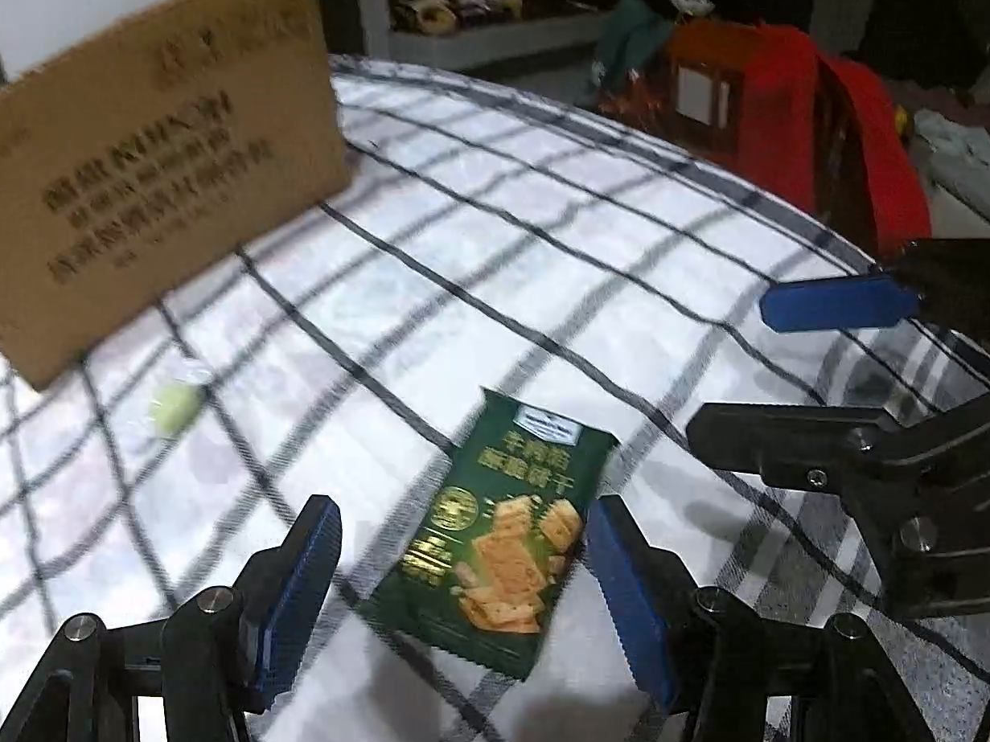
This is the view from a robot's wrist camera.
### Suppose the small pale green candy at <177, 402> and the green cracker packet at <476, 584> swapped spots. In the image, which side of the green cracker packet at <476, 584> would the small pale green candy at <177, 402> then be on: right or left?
right

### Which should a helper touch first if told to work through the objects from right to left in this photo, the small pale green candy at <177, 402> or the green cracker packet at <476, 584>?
the green cracker packet

